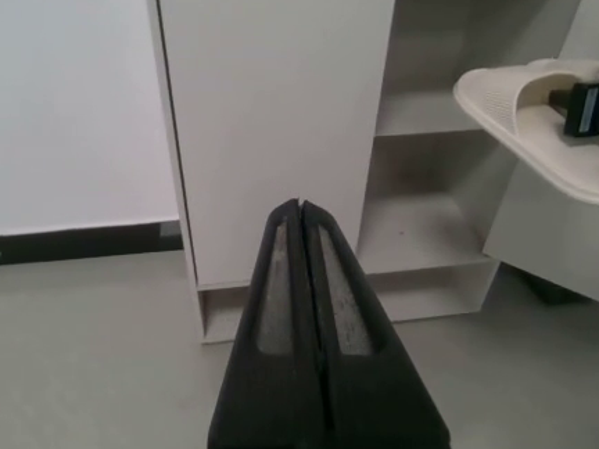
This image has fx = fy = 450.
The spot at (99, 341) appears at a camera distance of 60 cm.
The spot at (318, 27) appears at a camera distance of 39 cm.
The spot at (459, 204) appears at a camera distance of 67 cm.
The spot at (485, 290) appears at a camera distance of 67 cm.
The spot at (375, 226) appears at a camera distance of 65 cm.
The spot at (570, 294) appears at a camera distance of 71 cm.
